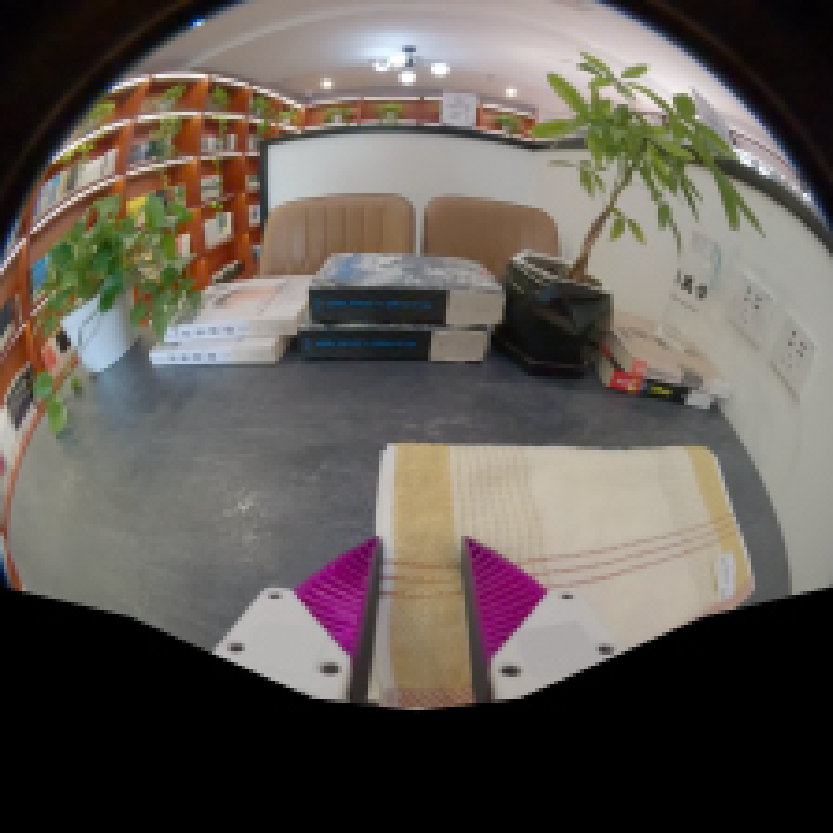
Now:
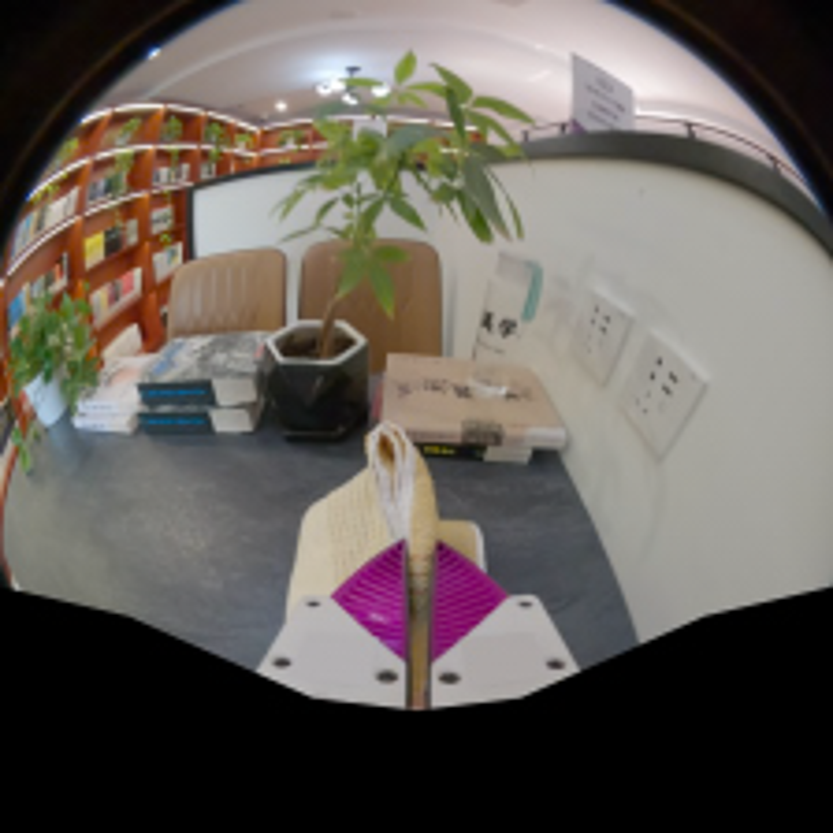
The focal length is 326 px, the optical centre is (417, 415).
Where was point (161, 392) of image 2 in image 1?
[354, 302]
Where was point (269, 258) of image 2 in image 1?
[394, 204]
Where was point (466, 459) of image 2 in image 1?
[675, 401]
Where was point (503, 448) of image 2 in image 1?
[698, 393]
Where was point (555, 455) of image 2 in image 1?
[718, 406]
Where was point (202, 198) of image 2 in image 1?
[276, 154]
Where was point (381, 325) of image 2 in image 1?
hidden
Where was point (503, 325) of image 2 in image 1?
[699, 289]
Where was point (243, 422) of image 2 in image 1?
[475, 348]
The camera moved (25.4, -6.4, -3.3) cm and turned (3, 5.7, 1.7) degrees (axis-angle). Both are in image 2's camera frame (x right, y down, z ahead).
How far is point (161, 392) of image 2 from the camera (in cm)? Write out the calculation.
Same point in image 1: (354, 302)
Lens distortion: too large to triangulate
Depth by eye: about 33.9 cm
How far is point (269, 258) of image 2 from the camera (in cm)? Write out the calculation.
Same point in image 1: (394, 204)
Lens distortion: too large to triangulate
Depth by eye: about 72.5 cm
